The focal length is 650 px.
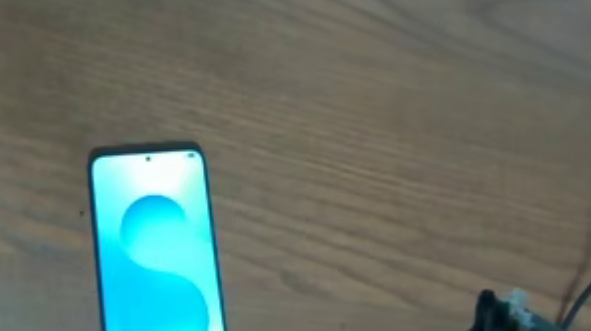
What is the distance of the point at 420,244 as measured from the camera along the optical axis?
1.613ft

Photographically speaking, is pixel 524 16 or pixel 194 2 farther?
pixel 524 16

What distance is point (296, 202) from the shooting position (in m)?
0.452

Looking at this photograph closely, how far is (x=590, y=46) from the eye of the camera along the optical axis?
61.1cm

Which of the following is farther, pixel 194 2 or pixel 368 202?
pixel 368 202

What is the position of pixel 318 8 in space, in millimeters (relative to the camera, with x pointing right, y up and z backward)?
(16, 118, -489)

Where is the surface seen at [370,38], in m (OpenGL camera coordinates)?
(0.055, 0.097, -0.505)

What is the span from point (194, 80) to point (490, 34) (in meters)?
0.265

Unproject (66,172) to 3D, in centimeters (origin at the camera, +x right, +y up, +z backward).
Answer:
(-14.0, -0.5, -38.3)

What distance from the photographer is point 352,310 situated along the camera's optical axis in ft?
1.501

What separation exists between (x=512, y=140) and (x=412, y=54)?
107 mm

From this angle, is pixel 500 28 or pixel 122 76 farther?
pixel 500 28

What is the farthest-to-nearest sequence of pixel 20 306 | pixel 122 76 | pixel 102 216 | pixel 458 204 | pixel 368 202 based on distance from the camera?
1. pixel 458 204
2. pixel 368 202
3. pixel 122 76
4. pixel 102 216
5. pixel 20 306

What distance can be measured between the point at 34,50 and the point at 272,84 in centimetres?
16.5

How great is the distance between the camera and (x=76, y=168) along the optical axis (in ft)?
1.267

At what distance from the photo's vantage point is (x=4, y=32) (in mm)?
378

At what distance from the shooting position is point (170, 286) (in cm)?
39.4

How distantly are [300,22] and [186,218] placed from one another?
0.172 m

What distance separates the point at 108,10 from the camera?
412 millimetres

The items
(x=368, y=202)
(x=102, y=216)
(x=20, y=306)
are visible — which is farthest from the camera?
(x=368, y=202)

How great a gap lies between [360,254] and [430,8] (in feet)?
0.686

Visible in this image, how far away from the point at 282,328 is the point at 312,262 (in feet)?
0.157

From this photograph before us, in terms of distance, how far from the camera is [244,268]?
0.427 metres
